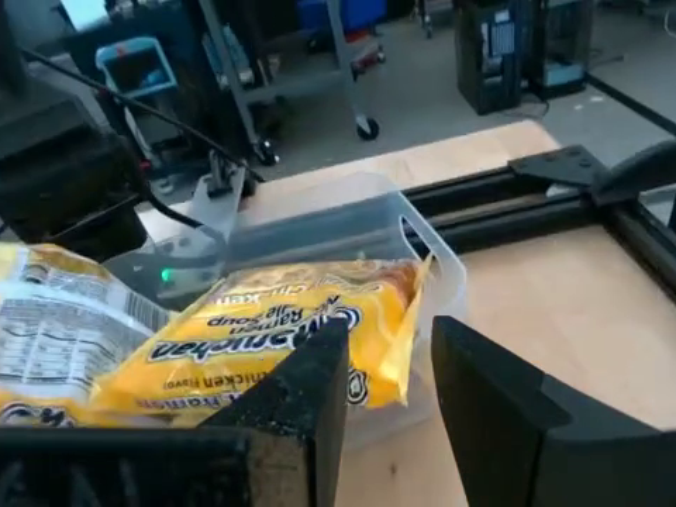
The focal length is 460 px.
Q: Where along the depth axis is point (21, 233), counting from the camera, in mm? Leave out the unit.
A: 287
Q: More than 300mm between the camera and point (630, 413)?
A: no
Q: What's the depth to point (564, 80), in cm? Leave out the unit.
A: 239.3
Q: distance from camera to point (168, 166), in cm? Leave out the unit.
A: 254.3
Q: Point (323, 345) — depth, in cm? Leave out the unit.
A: 8.6
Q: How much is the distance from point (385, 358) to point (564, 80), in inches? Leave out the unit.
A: 106.4
